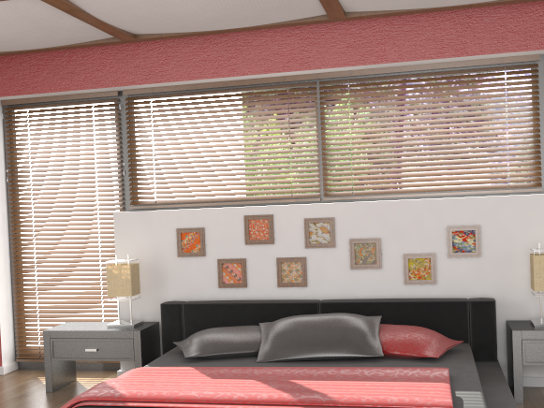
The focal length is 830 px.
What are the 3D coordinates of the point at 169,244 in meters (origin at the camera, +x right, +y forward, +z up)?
(-0.71, 5.76, -0.28)

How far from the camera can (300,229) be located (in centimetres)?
560

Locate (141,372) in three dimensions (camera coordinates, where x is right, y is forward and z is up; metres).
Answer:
(-0.70, 4.40, -0.91)

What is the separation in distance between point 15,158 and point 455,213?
3.28 m

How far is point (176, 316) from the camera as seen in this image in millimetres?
5563

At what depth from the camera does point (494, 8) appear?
5457 mm

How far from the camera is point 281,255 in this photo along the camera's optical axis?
5618mm

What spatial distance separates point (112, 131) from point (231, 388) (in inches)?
114

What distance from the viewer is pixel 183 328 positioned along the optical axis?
556cm

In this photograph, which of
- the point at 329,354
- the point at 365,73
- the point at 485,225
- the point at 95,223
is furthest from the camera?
the point at 95,223

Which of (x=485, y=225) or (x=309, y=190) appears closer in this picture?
(x=485, y=225)

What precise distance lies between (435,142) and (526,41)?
833 millimetres

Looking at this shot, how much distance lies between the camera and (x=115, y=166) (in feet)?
20.1

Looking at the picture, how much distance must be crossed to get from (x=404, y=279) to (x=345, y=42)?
161 centimetres

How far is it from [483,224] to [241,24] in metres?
1.98

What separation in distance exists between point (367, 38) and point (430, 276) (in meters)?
1.61

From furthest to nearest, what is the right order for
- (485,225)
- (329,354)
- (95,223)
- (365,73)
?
(95,223)
(365,73)
(485,225)
(329,354)

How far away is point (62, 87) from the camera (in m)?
6.00

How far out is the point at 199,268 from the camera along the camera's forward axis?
225 inches

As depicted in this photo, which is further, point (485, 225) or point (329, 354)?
point (485, 225)

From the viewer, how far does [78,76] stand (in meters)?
5.98

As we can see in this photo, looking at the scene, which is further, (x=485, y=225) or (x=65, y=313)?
(x=65, y=313)

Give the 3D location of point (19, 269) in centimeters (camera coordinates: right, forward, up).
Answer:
(-197, 632, -51)
